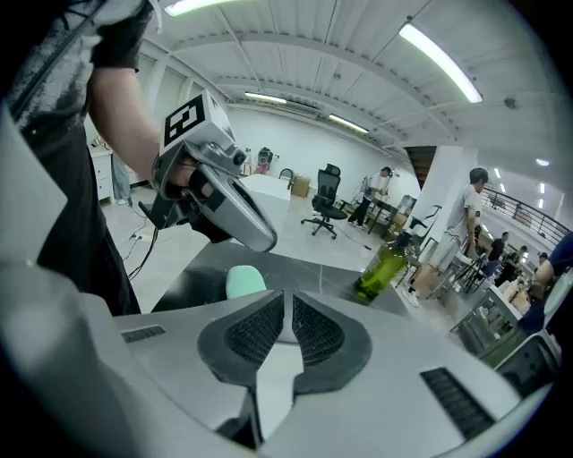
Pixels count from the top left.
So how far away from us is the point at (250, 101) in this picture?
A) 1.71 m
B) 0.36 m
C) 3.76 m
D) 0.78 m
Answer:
C
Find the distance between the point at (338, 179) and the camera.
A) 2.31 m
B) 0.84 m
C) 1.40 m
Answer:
A
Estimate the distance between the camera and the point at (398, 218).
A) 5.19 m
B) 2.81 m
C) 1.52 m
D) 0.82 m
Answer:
B
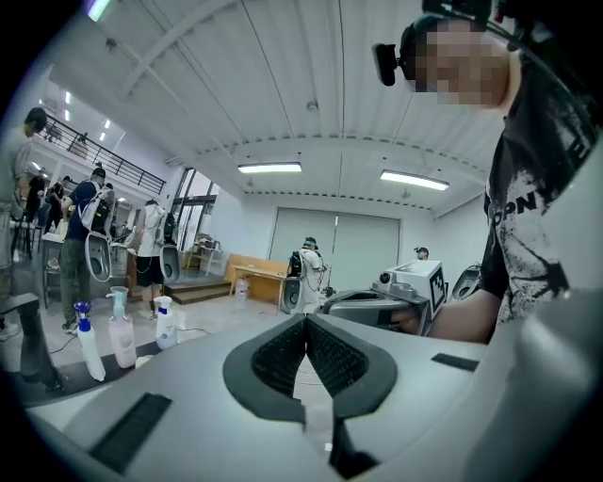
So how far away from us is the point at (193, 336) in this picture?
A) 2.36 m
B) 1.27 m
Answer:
B
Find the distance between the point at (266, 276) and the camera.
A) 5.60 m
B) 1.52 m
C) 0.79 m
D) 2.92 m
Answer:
D
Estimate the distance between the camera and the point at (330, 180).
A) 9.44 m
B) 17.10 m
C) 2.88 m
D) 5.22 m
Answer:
C
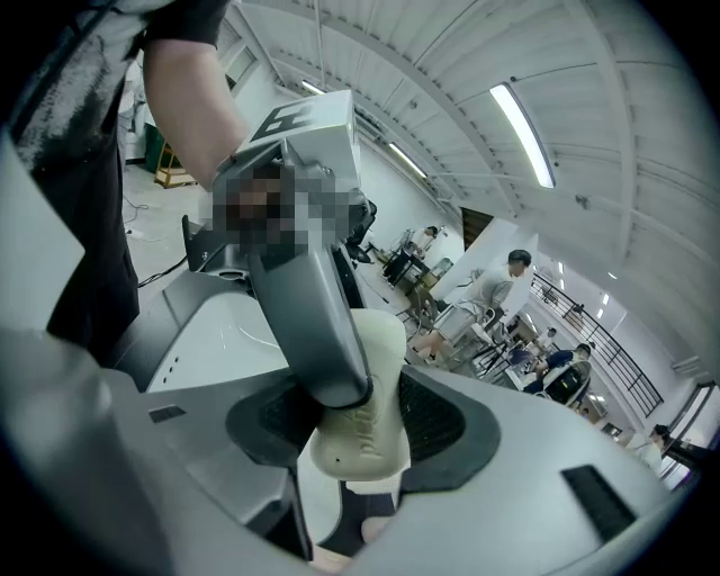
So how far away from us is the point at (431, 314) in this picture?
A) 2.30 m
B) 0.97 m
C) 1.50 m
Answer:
A
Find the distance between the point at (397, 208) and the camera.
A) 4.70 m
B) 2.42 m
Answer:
A
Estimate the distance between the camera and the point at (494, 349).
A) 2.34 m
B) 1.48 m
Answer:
A
